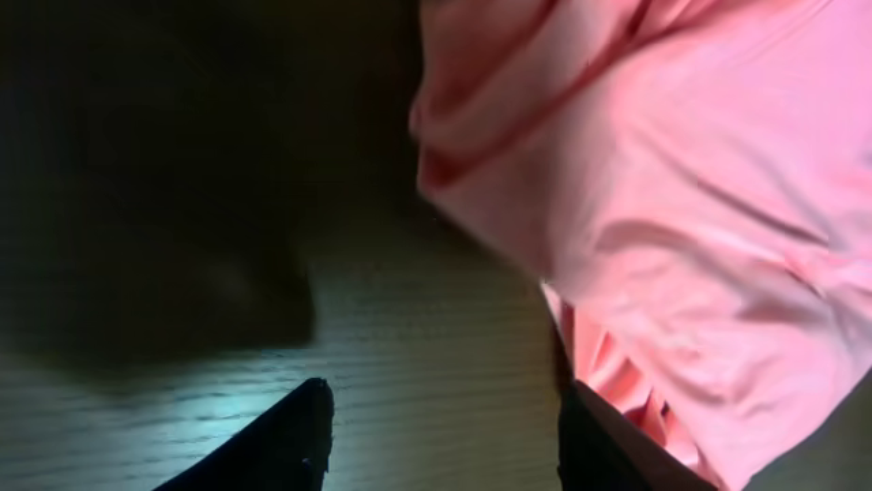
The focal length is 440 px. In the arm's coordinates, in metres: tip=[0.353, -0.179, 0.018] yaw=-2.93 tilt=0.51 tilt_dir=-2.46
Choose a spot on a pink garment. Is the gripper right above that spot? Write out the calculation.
Pink garment: at (643, 130)
Spot straight below the gripper: (390, 348)
Gap right in the image ~ 0.080 m
Gap up in the image ~ 0.058 m
Image right, in the arm's axes = (cos(yaw), sin(yaw)) = (cos(-2.93), sin(-2.93)) = (-0.978, -0.210)
Image up, in the arm's axes = (-sin(yaw), cos(yaw)) = (0.210, -0.978)
Move = gap right * image right + gap up * image up = 0.080 * (-0.978, -0.210) + 0.058 * (0.210, -0.978) = (-0.066, -0.074) m
Target = tip + move = (0.353, -0.179) + (-0.066, -0.074) = (0.287, -0.253) m
Length of the move = sqrt((-0.066)**2 + (-0.074)**2) = 0.099 m
Lined up (within 0.02 m)? 0.099 >= 0.02, so no
